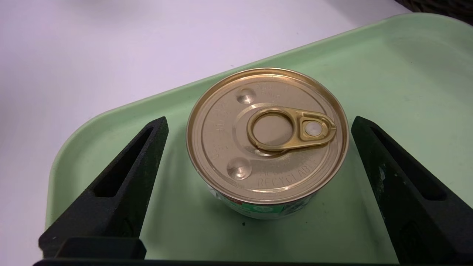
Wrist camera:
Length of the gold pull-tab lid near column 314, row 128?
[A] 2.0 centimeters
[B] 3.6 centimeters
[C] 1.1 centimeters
[B] 3.6 centimeters
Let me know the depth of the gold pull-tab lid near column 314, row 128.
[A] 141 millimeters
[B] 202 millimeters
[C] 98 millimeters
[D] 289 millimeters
[C] 98 millimeters
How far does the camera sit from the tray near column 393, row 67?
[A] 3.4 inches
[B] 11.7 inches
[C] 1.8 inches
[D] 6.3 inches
[D] 6.3 inches
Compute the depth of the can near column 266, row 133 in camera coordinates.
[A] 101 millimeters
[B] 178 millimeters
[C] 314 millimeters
[A] 101 millimeters
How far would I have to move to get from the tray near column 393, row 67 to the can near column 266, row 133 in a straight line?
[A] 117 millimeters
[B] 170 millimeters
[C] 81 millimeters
[A] 117 millimeters
